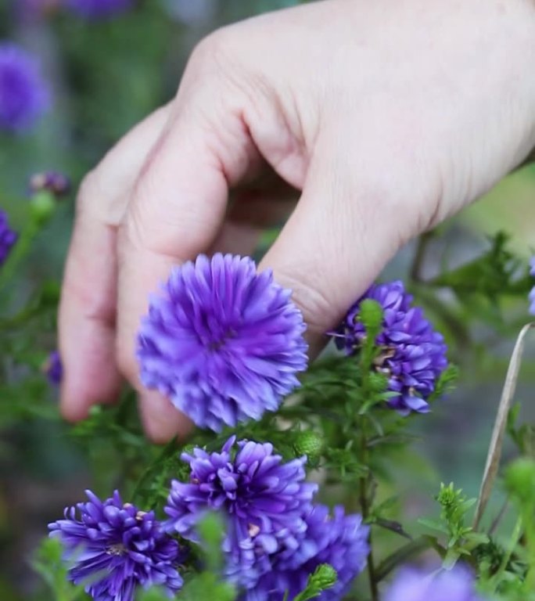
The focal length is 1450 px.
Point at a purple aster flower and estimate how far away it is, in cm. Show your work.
Position in the image: (223, 341)
Edges: (195, 261), (248, 418)
Size in the image = √((248 - 195)² + (418 - 261)²) = 166 px
Physical size ≈ 4.1 cm
Distance = focal length × physical size / size in the image = 1450 × 4.1 / 166 = 35.8 cm
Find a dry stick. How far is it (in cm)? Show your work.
Position in the image: (500, 425)
Edges: (475, 528), (528, 323)
Size in the image = √((528 - 475)² + (528 - 323)²) = 212 px
Physical size ≈ 5.3 cm
Distance = focal length × physical size / size in the image = 1450 × 5.3 / 212 = 36.2 cm
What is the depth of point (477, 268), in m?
0.500
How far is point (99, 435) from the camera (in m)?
0.456
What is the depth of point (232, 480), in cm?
34.3
